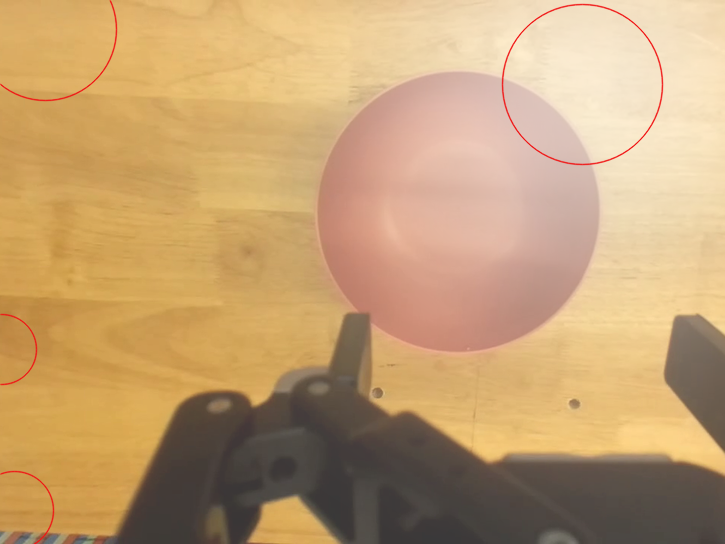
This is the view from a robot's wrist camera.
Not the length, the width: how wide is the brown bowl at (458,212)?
about 17 centimetres
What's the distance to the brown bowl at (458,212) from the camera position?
about 40 centimetres
